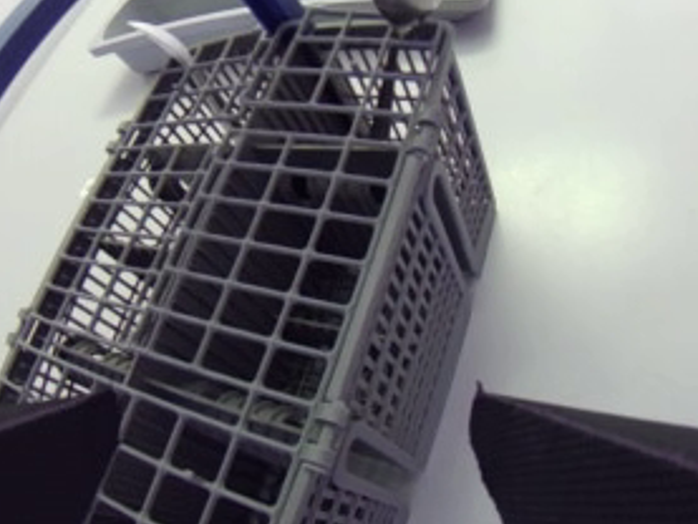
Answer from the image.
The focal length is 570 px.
- What's the camera depth reading for the surface at <81, 8>?
Options: 693 millimetres | 5683 millimetres | 2818 millimetres | 1397 millimetres
- 693 millimetres
- What's the camera depth reading for the surface at <588, 6>?
Options: 245 millimetres | 702 millimetres | 348 millimetres | 495 millimetres
- 348 millimetres
- What's the camera depth reading for the surface at <563, 336>?
Options: 472 millimetres | 880 millimetres | 253 millimetres | 135 millimetres
- 253 millimetres
- What's the camera depth reading for the surface at <480, 311>?
Options: 275 millimetres | 1072 millimetres | 543 millimetres
- 275 millimetres
- What's the camera depth reading for the surface at <197, 316>?
Options: 542 millimetres | 124 millimetres | 203 millimetres | 332 millimetres
- 203 millimetres
- What's the camera depth reading for the surface at <495, 260>?
Options: 529 millimetres | 285 millimetres
- 285 millimetres
- Along the viewing direction, how far away is the surface at <404, 467>?
Options: 218 millimetres | 144 millimetres
- 218 millimetres
- What's the length of the vector from the surface at <404, 467> to the surface at <495, 260>?
Options: 118 millimetres | 64 millimetres
- 118 millimetres
